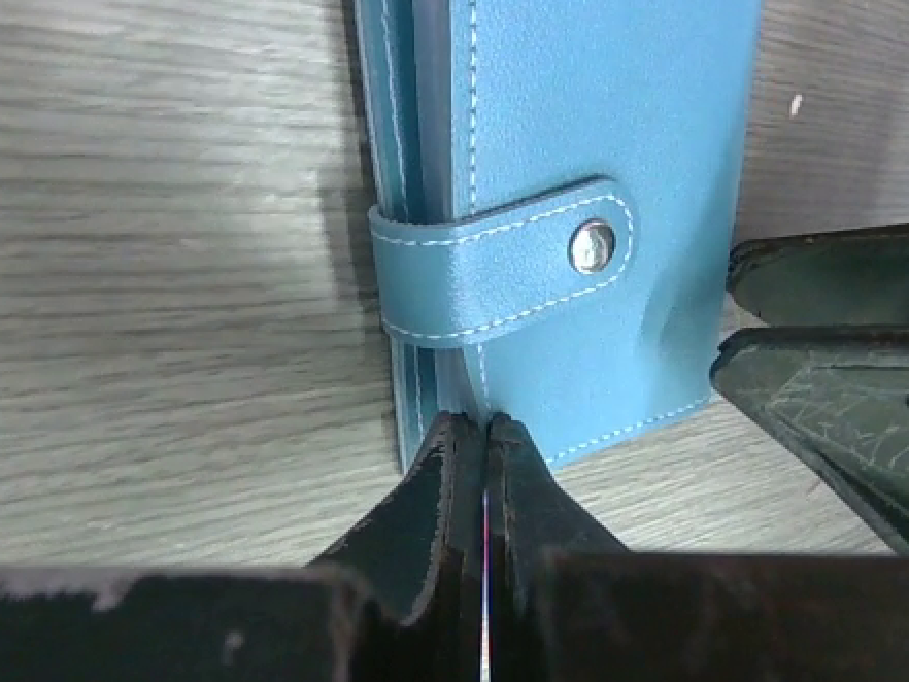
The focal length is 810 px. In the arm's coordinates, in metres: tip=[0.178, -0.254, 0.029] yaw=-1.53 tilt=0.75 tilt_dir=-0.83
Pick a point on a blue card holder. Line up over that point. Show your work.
Blue card holder: pixel (559, 54)
Going straight down, the gripper lands at: (428, 403)
Gap right in the image ≈ 0.011 m
Gap up in the image ≈ 0.067 m
Image right, in the arm's axes = (cos(yaw), sin(yaw)) = (cos(-1.53), sin(-1.53)) = (0.041, -0.999)
Image up, in the arm's axes = (-sin(yaw), cos(yaw)) = (0.999, 0.041)
Move = gap right × image right + gap up × image up = 0.011 × (0.041, -0.999) + 0.067 × (0.999, 0.041) = (0.067, -0.008) m
Target = tip + move = (0.178, -0.254) + (0.067, -0.008) = (0.245, -0.262) m
Length of the move = √(0.067² + (-0.008)²) = 0.067 m
Lined up to begin with (within 0.02 m)? 0.067 ≥ 0.02, so no
